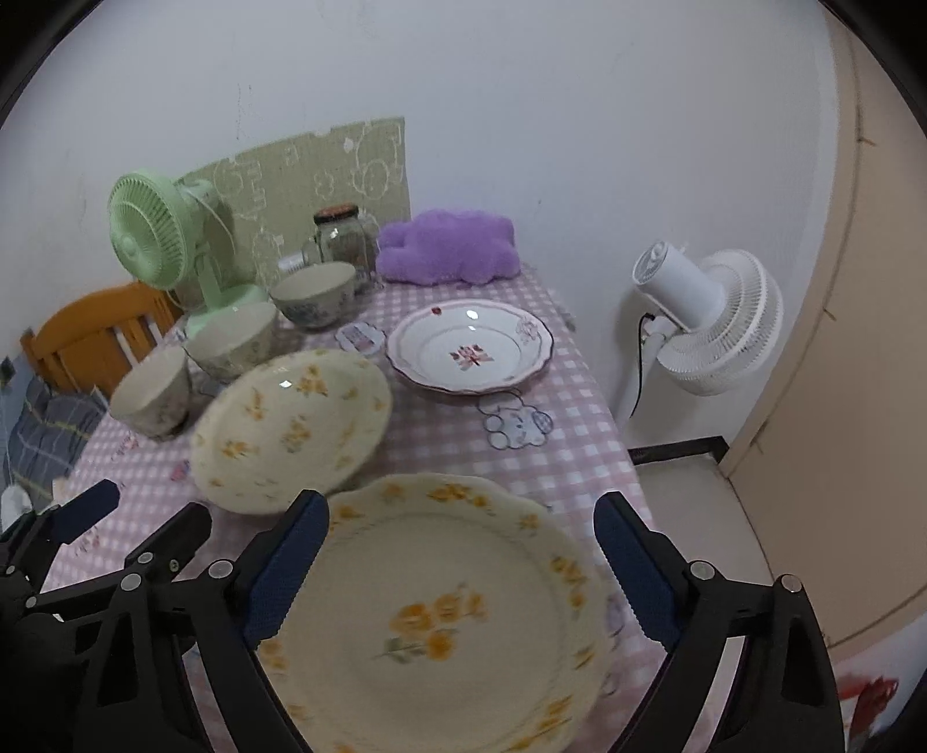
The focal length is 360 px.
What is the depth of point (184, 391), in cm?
31.1
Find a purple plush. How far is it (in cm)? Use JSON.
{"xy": [442, 247], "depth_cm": 51.2}
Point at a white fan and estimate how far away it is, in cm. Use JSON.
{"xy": [719, 328], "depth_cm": 45.6}
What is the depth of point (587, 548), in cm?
23.0
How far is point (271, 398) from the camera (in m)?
0.349
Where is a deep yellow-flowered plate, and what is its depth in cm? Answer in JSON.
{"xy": [304, 419], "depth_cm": 34.7}
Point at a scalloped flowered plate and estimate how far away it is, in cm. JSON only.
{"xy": [471, 346], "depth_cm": 41.3}
